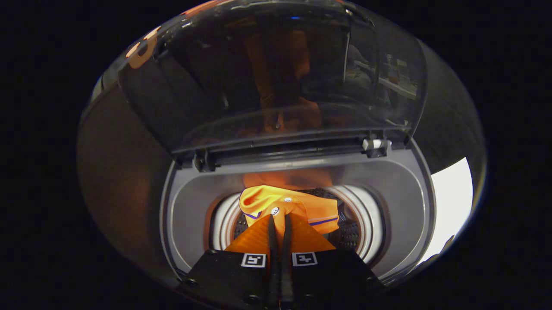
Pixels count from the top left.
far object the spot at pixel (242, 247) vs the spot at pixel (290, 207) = spot at pixel (290, 207)
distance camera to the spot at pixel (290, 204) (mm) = 152
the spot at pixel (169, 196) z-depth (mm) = 162
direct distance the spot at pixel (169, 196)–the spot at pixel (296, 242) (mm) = 207
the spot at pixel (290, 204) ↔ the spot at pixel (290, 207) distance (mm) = 5
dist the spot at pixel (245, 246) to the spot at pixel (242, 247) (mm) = 3
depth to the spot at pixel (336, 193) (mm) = 215
